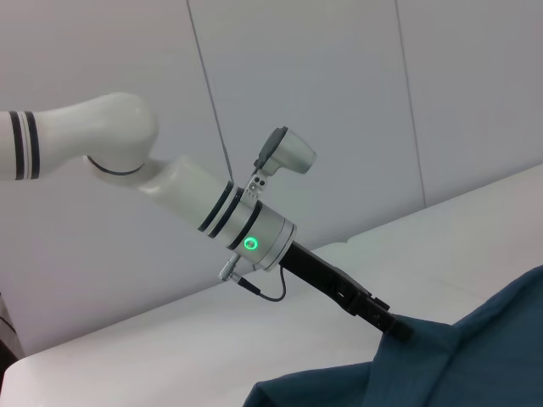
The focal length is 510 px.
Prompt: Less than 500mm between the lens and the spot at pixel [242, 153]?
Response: no

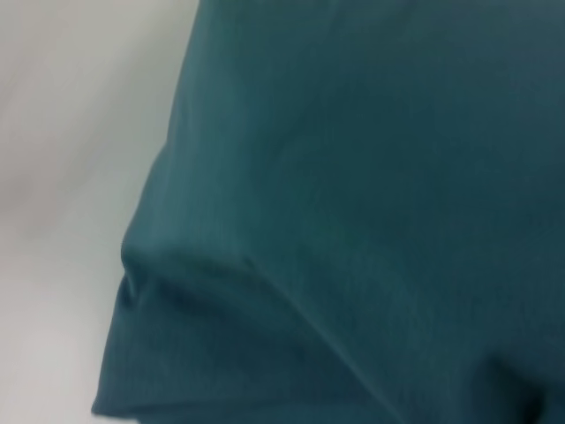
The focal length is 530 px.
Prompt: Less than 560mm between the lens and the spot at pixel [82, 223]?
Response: yes

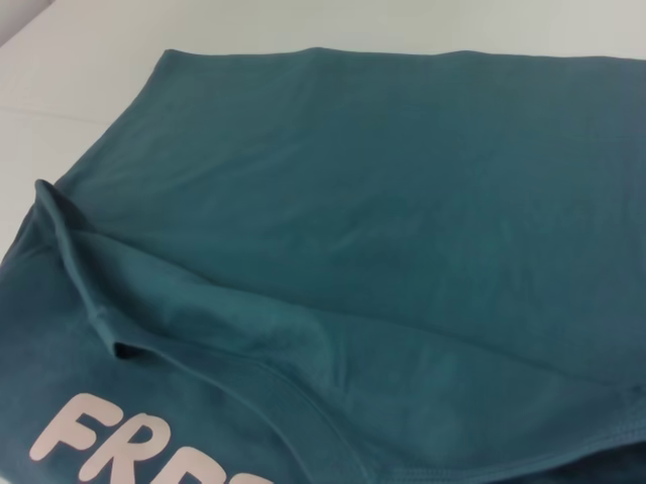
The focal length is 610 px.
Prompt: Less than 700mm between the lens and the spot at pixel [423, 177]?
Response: yes

